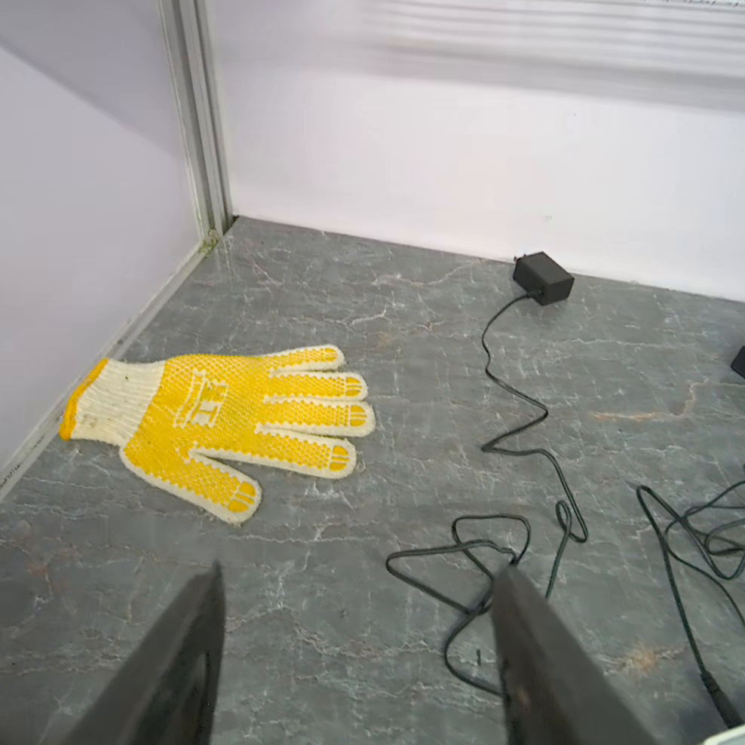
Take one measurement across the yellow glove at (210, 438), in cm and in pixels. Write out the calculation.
True size ~ 19.1 cm
Edge pixels: (117, 445), (373, 428)
Size in pixels = sqrt((373 - 117)**2 + (445 - 428)**2) = 257 px
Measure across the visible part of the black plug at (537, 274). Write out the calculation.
True size ~ 5.9 cm
Edge pixels: (518, 258), (565, 298)
Size in pixels = sqrt((565 - 518)**2 + (298 - 258)**2) = 62 px
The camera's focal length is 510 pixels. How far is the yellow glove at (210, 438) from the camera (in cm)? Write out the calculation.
Distance = focal length * true size / size in pixels = 510 * 19.1 / 257 = 37.9 cm
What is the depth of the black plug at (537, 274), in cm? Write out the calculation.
Distance = focal length * true size / size in pixels = 510 * 5.9 / 62 = 48.5 cm
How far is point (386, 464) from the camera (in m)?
0.38
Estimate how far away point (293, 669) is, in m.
0.28
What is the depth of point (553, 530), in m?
0.34
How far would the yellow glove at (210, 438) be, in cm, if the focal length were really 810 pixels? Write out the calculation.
Distance = focal length * true size / size in pixels = 810 * 19.1 / 257 = 60.2 cm
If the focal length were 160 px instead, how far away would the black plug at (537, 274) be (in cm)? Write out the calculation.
Distance = focal length * true size / size in pixels = 160 * 5.9 / 62 = 15.2 cm
